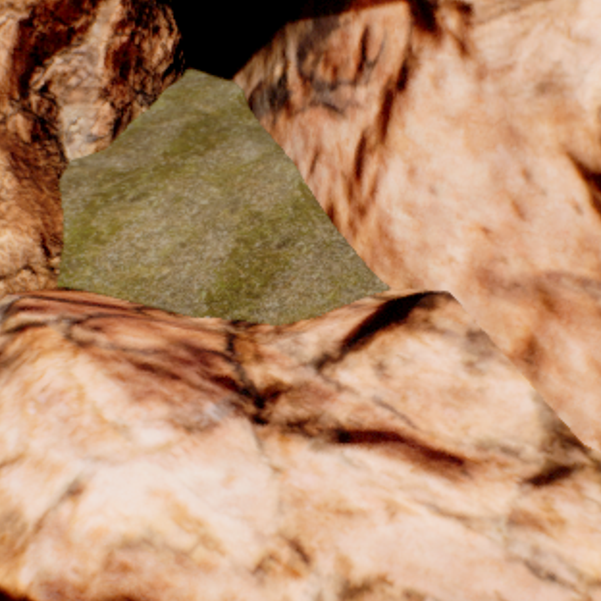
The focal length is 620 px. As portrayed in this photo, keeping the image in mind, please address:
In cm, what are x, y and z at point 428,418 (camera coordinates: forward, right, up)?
(820, 167, -152)

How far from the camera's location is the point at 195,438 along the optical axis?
7229mm

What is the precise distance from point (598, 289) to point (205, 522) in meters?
5.34

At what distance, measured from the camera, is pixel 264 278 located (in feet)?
34.5

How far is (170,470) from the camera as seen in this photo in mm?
6794

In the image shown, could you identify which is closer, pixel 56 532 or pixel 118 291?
pixel 56 532

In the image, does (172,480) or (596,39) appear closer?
(172,480)

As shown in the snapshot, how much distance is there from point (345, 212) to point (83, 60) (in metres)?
6.11

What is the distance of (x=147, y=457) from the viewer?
6.74 metres

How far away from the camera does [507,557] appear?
6.89 meters

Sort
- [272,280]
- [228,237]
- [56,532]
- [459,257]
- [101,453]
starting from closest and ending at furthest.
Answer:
[56,532] → [101,453] → [459,257] → [272,280] → [228,237]

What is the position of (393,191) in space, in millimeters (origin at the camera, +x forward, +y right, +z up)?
(9845, 1496, 1774)

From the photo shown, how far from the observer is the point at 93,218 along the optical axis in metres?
11.4

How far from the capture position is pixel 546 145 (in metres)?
7.91

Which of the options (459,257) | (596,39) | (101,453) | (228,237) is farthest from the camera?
(228,237)

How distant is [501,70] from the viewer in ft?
27.1

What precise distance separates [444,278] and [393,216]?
1350 millimetres

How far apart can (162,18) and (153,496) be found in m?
11.3

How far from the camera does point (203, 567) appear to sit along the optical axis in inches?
251

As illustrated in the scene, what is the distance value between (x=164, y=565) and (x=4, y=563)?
154cm

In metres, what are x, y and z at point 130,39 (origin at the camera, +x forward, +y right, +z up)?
(12.45, -3.56, 5.45)

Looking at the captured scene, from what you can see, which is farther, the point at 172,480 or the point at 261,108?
the point at 261,108

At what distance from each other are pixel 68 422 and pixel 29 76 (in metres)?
7.51
